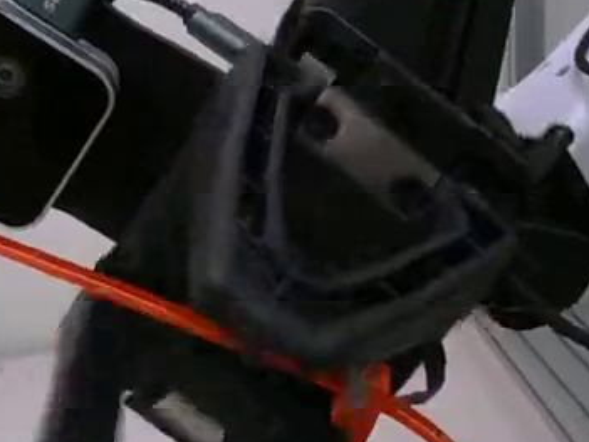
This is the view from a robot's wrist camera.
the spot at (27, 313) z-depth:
94.0 centimetres
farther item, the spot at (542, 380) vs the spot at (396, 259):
The spot at (542, 380)
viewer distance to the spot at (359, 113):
15.0 centimetres
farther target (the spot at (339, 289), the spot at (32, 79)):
The spot at (32, 79)
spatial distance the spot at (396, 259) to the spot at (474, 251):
1.9 centimetres
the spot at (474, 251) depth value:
13.2 centimetres
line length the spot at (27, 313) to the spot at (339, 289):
91.7 centimetres
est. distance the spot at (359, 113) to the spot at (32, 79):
7.0 centimetres
